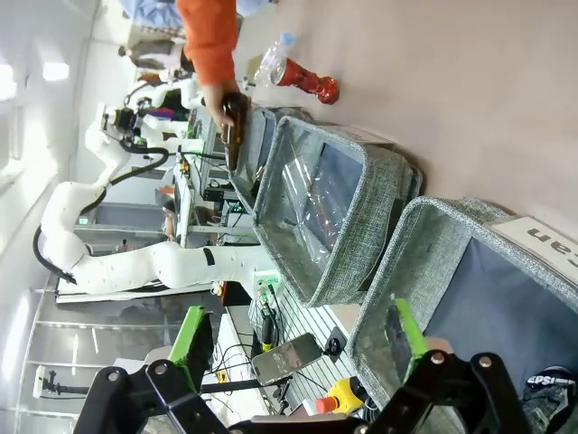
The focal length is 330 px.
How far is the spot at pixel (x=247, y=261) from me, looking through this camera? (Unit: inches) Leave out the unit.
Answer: 40.0
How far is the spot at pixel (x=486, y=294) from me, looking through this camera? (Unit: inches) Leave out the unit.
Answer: 11.4
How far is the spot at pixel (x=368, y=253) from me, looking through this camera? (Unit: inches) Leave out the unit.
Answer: 15.4
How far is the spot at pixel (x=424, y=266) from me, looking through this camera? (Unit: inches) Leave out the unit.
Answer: 14.0
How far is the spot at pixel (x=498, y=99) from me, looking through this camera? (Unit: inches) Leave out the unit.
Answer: 11.3
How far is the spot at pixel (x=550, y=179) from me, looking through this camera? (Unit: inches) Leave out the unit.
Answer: 9.4
